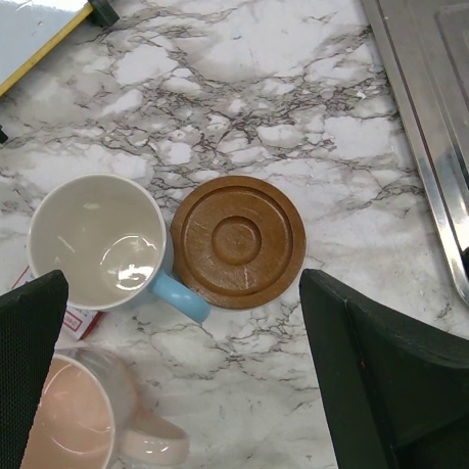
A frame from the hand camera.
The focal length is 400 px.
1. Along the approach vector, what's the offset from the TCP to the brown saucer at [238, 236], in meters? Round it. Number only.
0.12
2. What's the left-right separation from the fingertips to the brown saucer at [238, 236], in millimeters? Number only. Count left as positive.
-37
